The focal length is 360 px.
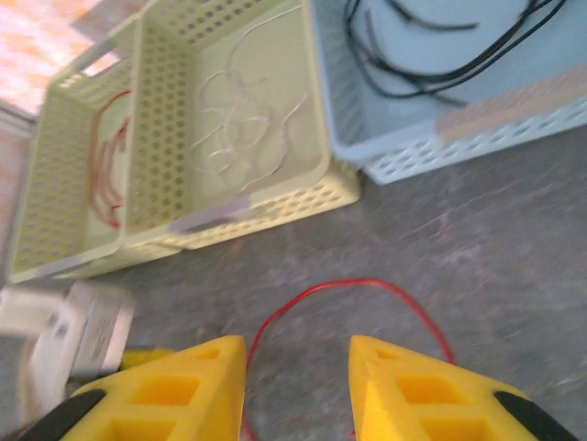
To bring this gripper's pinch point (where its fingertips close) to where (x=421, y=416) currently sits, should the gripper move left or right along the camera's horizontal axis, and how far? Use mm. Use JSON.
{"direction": "right", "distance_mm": 20}

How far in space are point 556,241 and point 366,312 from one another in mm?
136

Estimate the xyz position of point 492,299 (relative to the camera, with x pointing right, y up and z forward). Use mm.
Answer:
(130, -54, 237)

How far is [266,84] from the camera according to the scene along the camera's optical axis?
39.0 centimetres

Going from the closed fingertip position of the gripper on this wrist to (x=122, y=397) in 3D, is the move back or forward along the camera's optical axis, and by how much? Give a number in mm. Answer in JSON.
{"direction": "back", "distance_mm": 32}

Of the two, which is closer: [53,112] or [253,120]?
[253,120]

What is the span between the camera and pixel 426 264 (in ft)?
0.865

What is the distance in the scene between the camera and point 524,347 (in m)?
0.221

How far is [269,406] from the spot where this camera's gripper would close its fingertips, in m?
0.238

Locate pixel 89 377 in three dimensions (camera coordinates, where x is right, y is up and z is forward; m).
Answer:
(-0.107, -0.082, 0.183)

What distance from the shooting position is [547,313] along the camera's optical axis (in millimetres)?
220

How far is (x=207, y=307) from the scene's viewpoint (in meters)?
0.358

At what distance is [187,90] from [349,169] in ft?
0.888

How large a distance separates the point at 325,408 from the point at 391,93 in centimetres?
26.4

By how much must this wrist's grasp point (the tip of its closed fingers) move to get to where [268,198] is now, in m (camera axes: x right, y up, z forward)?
(-0.020, 0.048, 0.151)

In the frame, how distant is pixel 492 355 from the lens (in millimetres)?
229

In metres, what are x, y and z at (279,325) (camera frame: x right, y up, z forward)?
(-0.016, -0.094, 0.312)

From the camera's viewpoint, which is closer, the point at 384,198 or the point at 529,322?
the point at 529,322

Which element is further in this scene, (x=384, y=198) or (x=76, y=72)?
(x=76, y=72)

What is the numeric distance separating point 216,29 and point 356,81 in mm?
220

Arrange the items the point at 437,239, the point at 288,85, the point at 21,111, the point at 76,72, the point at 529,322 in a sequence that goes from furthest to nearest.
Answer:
the point at 21,111, the point at 76,72, the point at 288,85, the point at 437,239, the point at 529,322

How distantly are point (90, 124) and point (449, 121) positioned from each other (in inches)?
21.14

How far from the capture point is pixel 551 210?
9.16 inches

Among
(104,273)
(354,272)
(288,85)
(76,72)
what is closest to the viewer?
(354,272)

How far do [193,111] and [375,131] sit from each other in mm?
241

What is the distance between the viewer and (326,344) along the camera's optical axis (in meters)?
0.286

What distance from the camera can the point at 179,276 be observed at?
0.390 meters
